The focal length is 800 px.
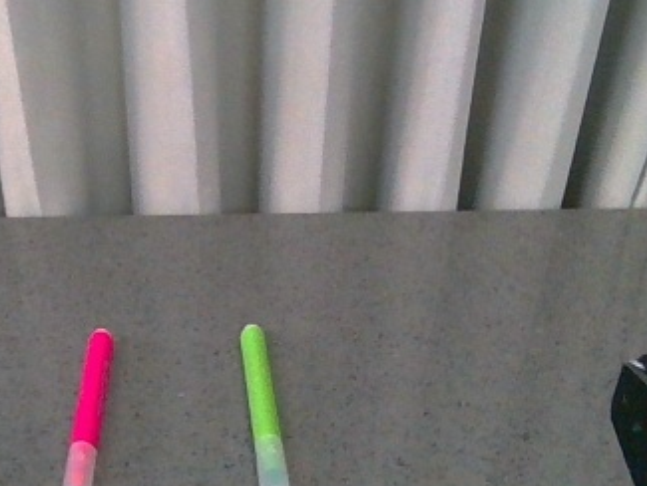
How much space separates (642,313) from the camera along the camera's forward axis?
59.1cm

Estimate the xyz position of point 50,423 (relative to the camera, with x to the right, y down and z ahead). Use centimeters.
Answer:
(-16.0, 10.6, 45.4)

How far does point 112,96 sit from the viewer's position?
64.6 cm

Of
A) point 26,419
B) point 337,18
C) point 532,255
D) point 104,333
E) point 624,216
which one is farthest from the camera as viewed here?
point 624,216

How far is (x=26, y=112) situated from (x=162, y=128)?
4.27 inches

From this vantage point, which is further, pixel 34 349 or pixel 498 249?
pixel 498 249

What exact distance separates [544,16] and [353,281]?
9.68 inches

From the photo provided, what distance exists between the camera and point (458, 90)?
2.084 feet

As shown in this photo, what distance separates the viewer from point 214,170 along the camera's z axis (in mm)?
668

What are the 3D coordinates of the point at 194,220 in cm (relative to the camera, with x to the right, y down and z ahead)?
(-11.0, -1.9, 66.7)

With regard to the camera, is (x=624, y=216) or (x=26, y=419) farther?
(x=624, y=216)

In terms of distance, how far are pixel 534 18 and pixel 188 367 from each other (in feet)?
1.214

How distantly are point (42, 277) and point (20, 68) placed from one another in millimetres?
161

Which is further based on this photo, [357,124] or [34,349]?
[357,124]

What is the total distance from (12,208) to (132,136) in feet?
0.402

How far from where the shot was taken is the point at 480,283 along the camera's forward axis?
61.2 cm

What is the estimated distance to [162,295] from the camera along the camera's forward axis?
0.572 m

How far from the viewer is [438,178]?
2.246 ft

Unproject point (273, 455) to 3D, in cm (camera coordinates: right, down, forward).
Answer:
(-2.8, 11.5, 43.7)

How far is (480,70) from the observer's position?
67.2cm

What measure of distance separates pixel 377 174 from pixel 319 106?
0.108 meters

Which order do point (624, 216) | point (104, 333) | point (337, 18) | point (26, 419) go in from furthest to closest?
point (624, 216) → point (337, 18) → point (104, 333) → point (26, 419)

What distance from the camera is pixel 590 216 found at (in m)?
0.708
